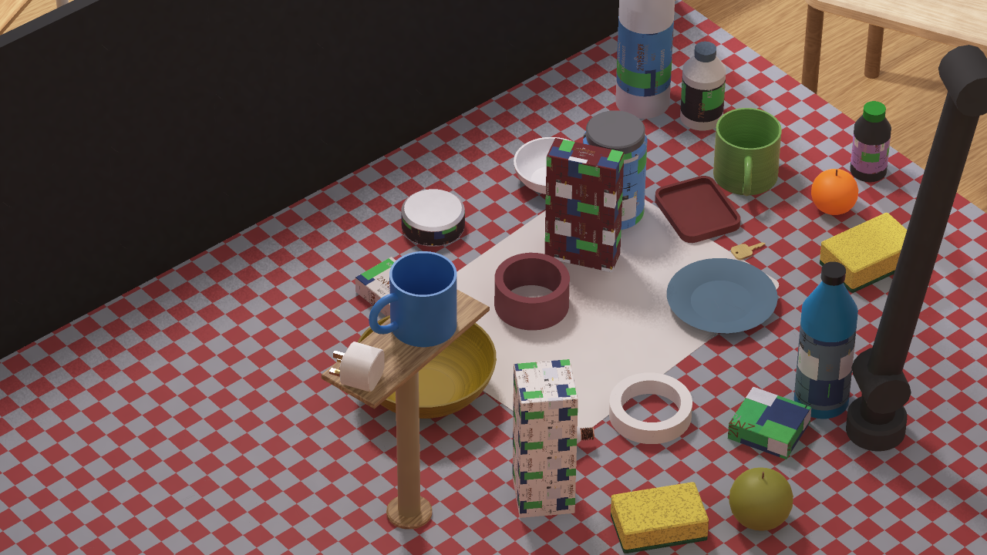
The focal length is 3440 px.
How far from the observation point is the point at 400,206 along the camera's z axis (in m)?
4.647

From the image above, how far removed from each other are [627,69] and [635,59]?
1.03 inches

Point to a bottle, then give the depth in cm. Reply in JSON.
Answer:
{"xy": [826, 345], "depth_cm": 426.4}

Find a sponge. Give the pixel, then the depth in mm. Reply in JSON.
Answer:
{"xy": [659, 517], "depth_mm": 4171}

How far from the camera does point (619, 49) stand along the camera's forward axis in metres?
4.735

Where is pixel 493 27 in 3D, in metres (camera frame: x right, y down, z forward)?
(-0.001, -0.352, 4.832)

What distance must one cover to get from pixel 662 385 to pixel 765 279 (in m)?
0.250

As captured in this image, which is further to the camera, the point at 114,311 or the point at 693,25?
the point at 693,25

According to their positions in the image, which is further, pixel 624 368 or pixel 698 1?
pixel 698 1

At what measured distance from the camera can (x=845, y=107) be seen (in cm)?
621.2

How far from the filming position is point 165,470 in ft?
14.033

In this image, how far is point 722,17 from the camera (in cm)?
640.5

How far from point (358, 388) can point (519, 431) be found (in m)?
0.267

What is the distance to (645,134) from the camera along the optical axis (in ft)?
14.961

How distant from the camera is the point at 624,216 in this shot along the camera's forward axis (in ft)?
15.058

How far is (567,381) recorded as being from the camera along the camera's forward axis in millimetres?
4115

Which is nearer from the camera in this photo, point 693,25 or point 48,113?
point 48,113

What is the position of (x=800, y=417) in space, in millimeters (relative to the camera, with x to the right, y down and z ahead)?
(385, 175, 4311)

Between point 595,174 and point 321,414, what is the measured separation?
1.554ft
